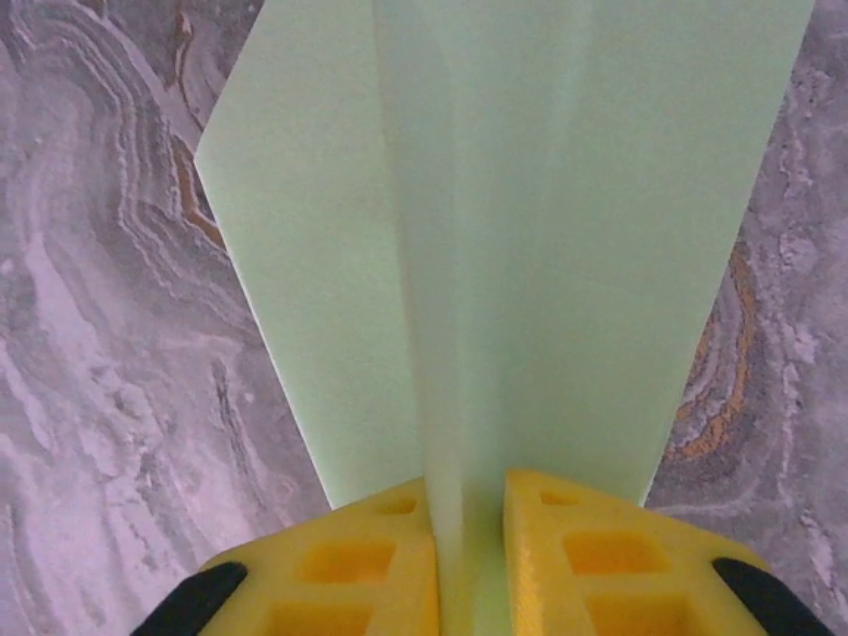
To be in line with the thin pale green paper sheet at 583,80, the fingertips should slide 19 mm to the right.
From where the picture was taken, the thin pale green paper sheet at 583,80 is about 101 mm away.
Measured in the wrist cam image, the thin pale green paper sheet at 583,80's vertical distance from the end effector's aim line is 61 mm up.
